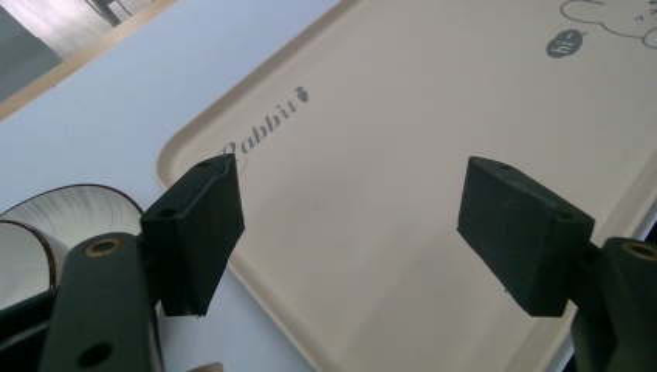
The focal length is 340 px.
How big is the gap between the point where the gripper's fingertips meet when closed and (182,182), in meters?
0.048

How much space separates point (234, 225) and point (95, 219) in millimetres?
182

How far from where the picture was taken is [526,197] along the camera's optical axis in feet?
0.269

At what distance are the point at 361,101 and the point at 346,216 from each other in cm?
9.4

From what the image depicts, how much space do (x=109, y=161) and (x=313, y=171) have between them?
0.610 ft

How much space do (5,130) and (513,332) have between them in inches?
18.96

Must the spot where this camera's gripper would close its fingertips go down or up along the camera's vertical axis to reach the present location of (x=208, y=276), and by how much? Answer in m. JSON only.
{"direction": "down", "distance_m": 0.028}

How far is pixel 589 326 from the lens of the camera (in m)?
0.068

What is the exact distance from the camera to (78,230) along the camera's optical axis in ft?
0.761

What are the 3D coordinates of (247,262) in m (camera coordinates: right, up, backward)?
(-0.049, -0.046, -0.200)

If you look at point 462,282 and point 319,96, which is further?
point 319,96

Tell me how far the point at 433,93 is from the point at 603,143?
104 millimetres

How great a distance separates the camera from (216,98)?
29.6cm

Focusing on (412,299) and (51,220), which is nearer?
(412,299)

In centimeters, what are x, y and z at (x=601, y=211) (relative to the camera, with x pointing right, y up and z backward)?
(13.9, -1.3, -16.9)

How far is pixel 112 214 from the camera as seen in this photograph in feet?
0.740

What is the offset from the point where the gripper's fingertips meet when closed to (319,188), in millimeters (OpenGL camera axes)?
(-10, -6, -109)

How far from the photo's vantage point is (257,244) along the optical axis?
205mm

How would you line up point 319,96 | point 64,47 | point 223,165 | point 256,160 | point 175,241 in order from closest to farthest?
point 175,241
point 223,165
point 256,160
point 319,96
point 64,47

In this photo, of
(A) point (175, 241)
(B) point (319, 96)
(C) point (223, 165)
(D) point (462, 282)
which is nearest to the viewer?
(A) point (175, 241)

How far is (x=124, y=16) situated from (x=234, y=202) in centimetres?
264.6

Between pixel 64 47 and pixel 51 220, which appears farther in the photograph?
pixel 64 47

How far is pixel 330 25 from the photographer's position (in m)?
0.308

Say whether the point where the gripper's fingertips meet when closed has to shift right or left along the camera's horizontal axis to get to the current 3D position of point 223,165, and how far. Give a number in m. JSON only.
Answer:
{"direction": "left", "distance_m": 0.036}

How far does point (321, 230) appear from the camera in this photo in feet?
0.658

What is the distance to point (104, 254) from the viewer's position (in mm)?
70

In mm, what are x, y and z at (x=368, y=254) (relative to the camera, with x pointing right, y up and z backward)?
(22, -38, -186)
